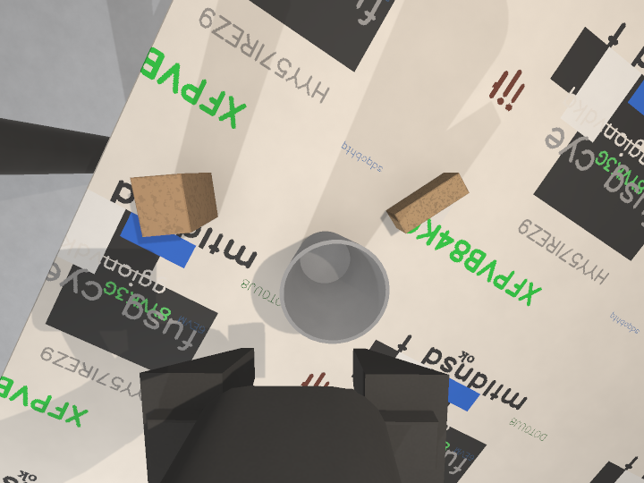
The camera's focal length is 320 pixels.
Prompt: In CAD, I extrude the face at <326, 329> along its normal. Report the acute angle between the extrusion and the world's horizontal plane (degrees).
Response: About 8°

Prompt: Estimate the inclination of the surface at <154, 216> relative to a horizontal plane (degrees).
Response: About 0°

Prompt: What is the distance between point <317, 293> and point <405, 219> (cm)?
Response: About 11 centimetres

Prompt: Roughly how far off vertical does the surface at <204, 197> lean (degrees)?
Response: About 0°

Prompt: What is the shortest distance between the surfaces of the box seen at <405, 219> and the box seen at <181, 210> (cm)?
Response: About 17 centimetres

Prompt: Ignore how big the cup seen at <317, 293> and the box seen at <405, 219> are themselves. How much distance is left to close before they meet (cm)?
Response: About 5 centimetres

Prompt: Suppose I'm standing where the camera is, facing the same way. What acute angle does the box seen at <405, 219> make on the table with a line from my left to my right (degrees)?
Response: About 33°

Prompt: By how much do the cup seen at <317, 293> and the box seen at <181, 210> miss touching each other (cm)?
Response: About 8 centimetres

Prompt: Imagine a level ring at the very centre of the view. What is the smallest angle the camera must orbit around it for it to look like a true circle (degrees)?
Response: About 13°

